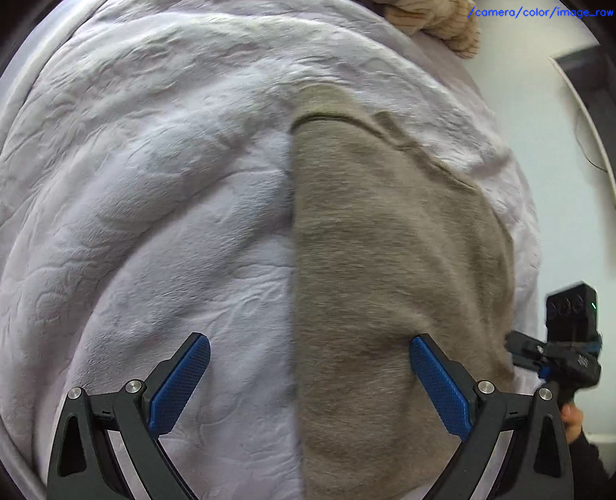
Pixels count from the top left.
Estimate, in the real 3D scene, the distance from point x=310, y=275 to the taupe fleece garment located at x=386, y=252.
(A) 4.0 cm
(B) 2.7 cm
(A)
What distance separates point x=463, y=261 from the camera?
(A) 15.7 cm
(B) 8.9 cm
(A)
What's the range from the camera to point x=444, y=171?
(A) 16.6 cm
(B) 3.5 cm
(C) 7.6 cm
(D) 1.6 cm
(A)
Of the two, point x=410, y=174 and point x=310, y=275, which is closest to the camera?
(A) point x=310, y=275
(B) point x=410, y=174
(A)
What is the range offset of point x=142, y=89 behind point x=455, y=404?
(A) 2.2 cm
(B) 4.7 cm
(B)
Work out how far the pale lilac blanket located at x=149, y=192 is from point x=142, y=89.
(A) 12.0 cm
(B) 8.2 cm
(B)
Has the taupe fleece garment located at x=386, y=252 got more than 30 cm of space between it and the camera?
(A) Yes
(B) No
(B)
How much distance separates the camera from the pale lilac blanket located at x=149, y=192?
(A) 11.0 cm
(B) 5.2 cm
(A)
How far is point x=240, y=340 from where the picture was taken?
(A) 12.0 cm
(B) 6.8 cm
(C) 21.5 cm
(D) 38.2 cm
(A)
